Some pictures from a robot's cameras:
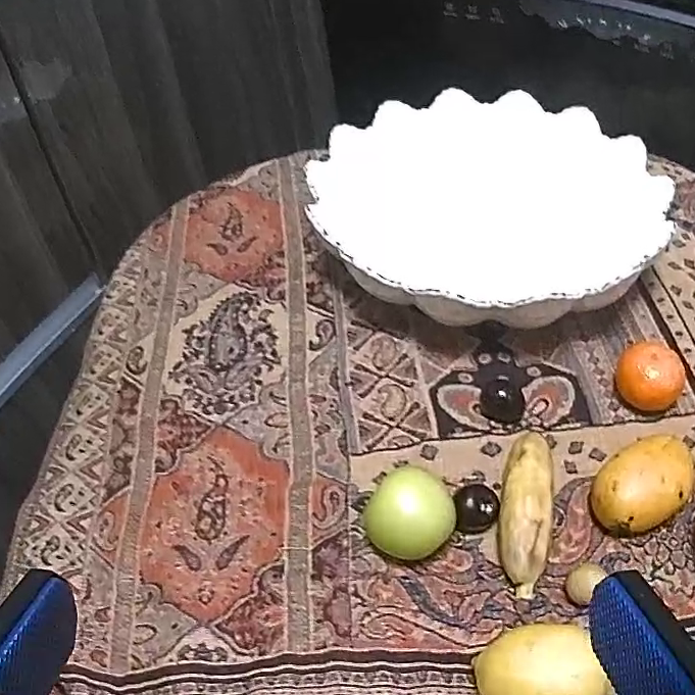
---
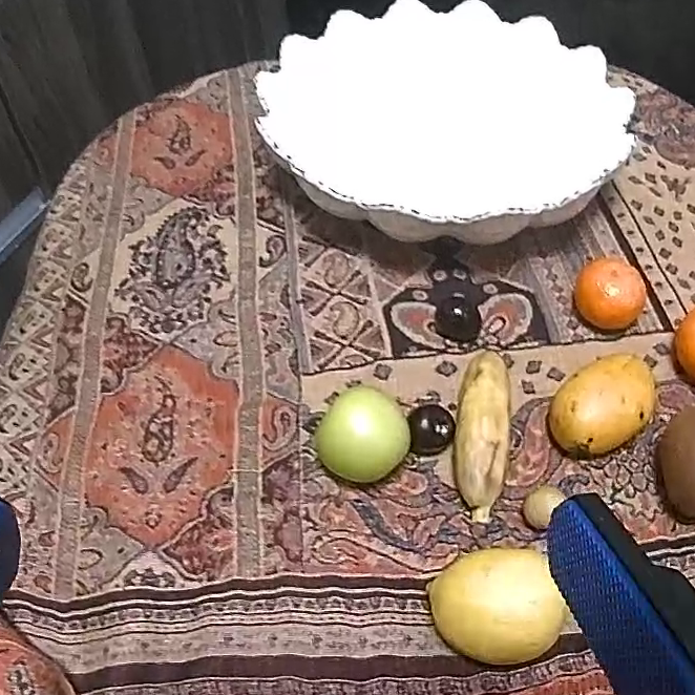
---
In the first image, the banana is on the right.
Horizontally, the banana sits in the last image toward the right.
